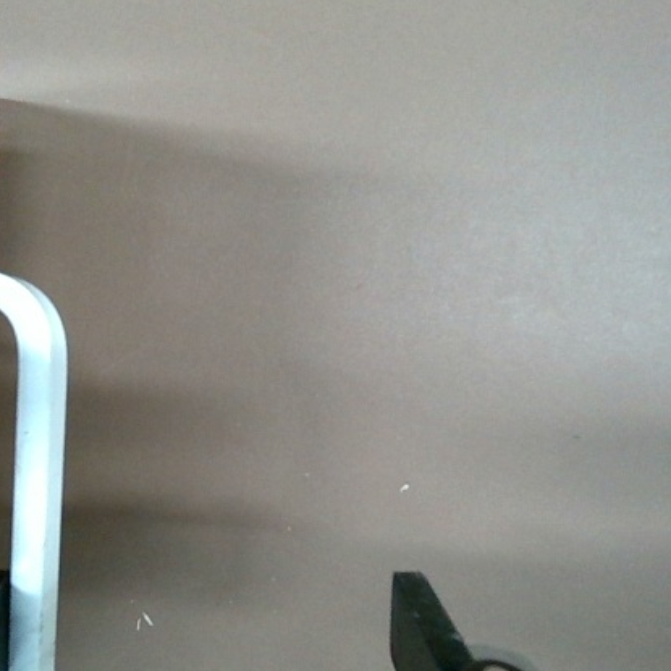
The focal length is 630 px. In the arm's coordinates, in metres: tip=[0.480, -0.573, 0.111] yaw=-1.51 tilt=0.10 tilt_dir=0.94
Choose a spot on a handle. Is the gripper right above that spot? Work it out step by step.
Handle: pixel (31, 312)
Spot straight below the gripper: (243, 497)
Offset right in the picture ≈ -0.033 m
Offset up in the picture ≈ 0.076 m
Picture right, in the arm's axes = (cos(yaw), sin(yaw)) = (cos(-1.51), sin(-1.51)) = (0.061, -0.998)
Picture up, in the arm's axes = (-sin(yaw), cos(yaw)) = (0.998, 0.061)
Move = offset right × picture right + offset up × picture up = -0.033 × (0.061, -0.998) + 0.076 × (0.998, 0.061) = (0.074, 0.038) m
New position = tip + move = (0.480, -0.573) + (0.074, 0.038) = (0.554, -0.535) m
Distance to move = √(0.074² + 0.038²) = 0.083 m
Lined up (within 0.02 m)? 0.083 ≥ 0.02, so no
